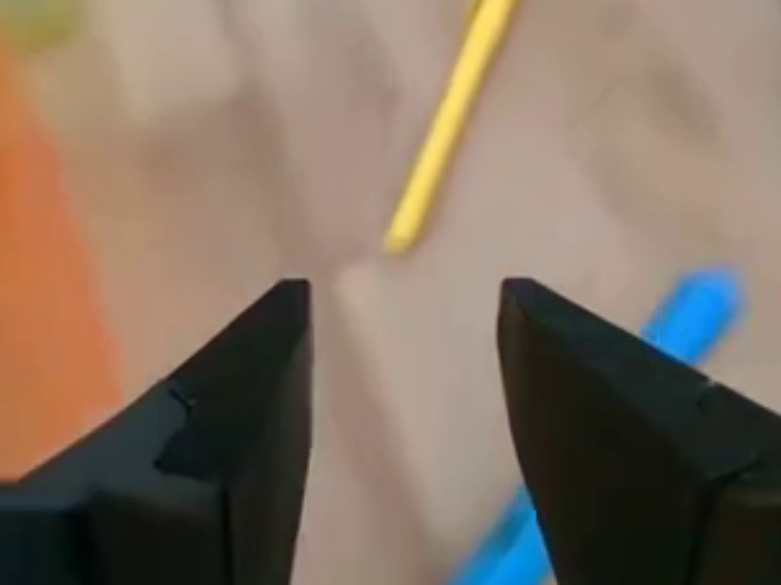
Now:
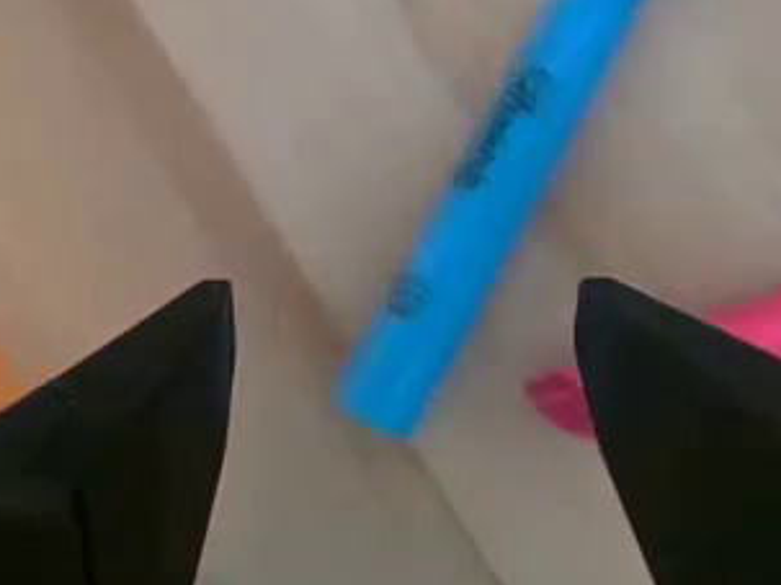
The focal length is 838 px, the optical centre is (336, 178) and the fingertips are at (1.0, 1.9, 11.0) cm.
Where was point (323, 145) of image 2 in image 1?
[454, 411]
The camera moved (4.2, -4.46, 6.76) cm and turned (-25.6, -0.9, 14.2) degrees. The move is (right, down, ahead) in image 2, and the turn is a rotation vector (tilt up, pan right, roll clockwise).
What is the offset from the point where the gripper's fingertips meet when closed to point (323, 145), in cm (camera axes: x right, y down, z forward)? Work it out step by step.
In image 1: (454, 411)
Lens distortion: small
With the camera's turn undone = (454, 411) rotated by (25.6, 0.9, -14.2) degrees = (472, -4)
Shift in x = 472 − 323 = 149 px
Pixels from centre = 472 − 336 = 136 px
Depth = (focal length × move right − pixels from centre × move ahead) / shift = (838 × 4.2 − 136 × 6.76) / 149 = (3519.6 − 919.36) / 149 = 2600.24 / 149 = 17.5 cm
Right of the camera = (x − centre x) × depth / focal length = (323 − 336) × 17.5 / 838 = -0.3 cm
Down from the camera = (y − centre y) × depth / focal length = (145 − 178) × 17.5 / 838 = -0.7 cm
From the fingertips = (right, down, depth) − fingertips = (-0.3, -0.7, 17.5) − (1.0, 1.9, 11.0) = (-1.3, -2.6, 6.5) cm
Is that point where the fingertips would close? no
